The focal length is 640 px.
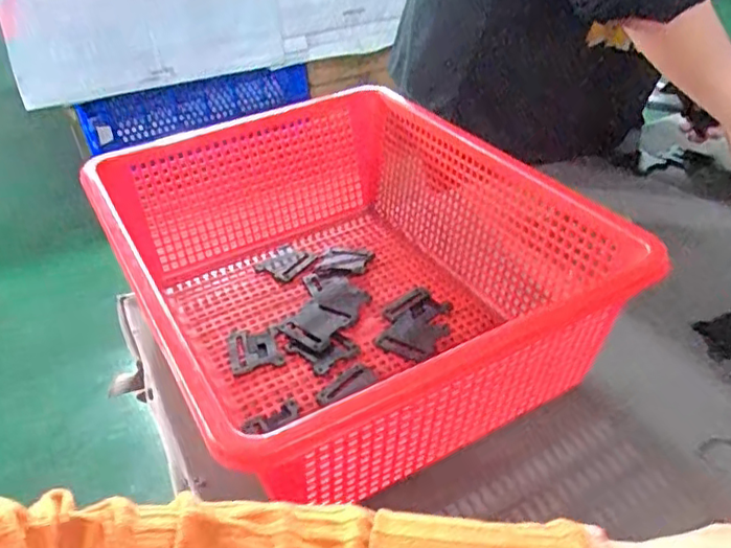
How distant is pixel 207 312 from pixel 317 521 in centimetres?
36.1

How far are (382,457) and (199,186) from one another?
0.352 m

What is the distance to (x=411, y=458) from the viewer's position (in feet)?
1.328

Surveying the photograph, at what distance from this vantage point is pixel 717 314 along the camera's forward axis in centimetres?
55.4

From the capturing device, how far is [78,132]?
6.100 feet

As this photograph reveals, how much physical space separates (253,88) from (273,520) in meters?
2.537

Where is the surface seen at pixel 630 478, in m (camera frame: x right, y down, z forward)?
(0.175, 0.135, 0.422)

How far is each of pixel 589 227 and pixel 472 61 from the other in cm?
31.5

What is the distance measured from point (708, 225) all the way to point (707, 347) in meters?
0.208

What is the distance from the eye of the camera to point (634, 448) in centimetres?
44.0

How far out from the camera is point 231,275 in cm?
61.6

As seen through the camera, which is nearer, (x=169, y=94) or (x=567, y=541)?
(x=567, y=541)

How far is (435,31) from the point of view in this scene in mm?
717

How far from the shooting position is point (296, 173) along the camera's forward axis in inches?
25.88

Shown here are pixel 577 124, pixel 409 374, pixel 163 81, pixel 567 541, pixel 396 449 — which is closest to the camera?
pixel 567 541

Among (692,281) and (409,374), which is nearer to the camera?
(409,374)

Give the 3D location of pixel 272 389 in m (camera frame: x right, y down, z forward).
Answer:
(-0.072, 0.090, 0.497)

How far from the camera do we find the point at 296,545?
8.96 inches

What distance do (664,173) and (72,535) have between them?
743 mm

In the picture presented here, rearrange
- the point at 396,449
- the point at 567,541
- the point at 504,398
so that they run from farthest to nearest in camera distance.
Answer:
the point at 504,398
the point at 396,449
the point at 567,541

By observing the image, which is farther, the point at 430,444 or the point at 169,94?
the point at 169,94

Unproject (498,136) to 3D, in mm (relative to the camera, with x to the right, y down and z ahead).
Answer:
(163, -169, 783)

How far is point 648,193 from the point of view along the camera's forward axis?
2.373 feet
